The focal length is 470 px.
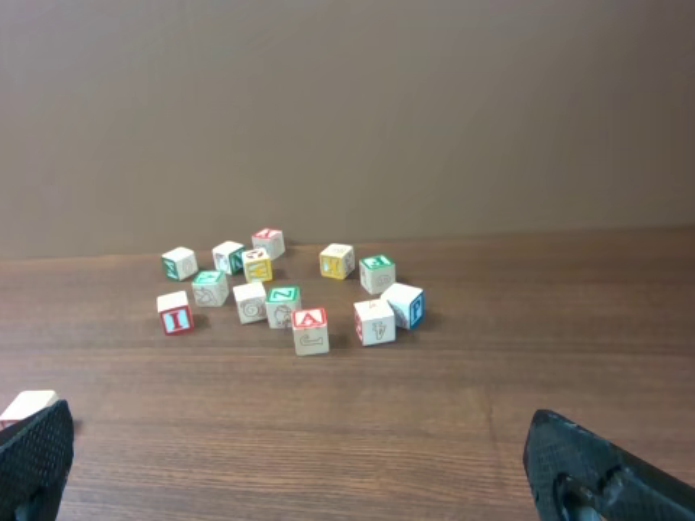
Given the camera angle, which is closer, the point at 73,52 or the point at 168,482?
the point at 168,482

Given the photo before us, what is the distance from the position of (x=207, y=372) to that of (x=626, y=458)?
0.376m

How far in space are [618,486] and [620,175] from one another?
0.603 m

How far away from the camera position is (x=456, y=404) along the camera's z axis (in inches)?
14.12

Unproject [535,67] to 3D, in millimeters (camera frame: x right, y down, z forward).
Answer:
(204, -213, 537)

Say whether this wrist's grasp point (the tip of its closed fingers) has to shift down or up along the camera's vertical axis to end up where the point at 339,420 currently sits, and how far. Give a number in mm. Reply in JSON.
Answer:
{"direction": "down", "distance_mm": 84}

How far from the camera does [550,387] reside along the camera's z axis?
0.371 m

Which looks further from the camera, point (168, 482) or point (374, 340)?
point (374, 340)

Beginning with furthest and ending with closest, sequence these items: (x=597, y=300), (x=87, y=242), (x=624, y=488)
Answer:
(x=87, y=242), (x=597, y=300), (x=624, y=488)

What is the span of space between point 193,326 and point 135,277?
170 millimetres

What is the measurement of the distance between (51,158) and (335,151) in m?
0.388

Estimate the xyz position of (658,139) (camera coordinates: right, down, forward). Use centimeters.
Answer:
(35.0, -13.7, 56.8)

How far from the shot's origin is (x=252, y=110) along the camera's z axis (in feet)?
1.856

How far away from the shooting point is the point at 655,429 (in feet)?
1.083

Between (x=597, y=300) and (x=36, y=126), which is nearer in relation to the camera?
(x=597, y=300)

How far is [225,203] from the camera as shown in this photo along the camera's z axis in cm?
62.2

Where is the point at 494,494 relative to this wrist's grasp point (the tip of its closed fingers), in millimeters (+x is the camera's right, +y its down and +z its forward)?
(97, 106, 196)

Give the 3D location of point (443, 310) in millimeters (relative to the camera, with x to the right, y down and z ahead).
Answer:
(93, 49, 474)

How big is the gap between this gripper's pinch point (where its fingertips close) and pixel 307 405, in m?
0.281

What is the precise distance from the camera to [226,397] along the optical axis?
0.376 metres

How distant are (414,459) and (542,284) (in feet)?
0.889

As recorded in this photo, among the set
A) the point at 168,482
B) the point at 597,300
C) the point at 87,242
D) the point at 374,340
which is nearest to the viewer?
the point at 168,482

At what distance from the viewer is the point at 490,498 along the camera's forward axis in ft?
0.944

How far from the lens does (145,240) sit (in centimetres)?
65.1

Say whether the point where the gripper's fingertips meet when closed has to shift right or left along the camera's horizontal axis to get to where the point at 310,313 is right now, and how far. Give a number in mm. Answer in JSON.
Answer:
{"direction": "left", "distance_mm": 25}

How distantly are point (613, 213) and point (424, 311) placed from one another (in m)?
0.305

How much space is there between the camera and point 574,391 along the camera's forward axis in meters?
0.365
